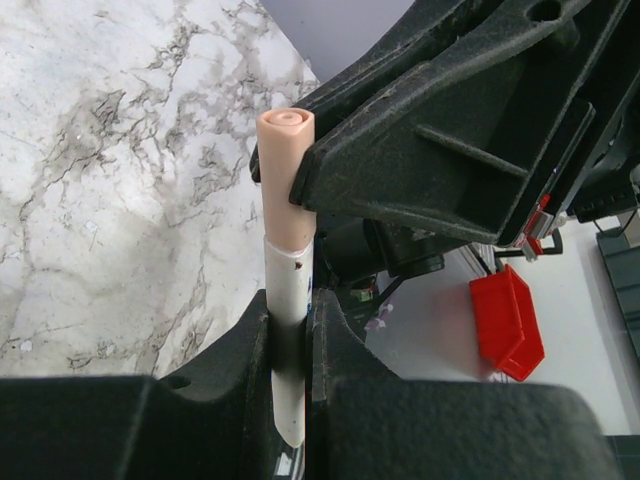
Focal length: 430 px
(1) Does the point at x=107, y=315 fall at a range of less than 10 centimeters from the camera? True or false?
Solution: false
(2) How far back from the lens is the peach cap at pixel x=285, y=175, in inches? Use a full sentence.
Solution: From where the picture was taken, the peach cap at pixel x=285, y=175 is about 4 inches away.
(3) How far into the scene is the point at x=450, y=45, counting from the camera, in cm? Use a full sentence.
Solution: The range from the camera to the point at x=450, y=45 is 12 centimeters.
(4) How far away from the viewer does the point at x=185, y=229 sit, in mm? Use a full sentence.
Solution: Along the camera's viewing axis, the point at x=185, y=229 is 336 millimeters out.
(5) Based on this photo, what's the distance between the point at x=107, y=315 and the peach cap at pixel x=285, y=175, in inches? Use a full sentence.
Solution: Measured point to point, the point at x=107, y=315 and the peach cap at pixel x=285, y=175 are 9 inches apart.
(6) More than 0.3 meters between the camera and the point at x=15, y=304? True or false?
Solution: false
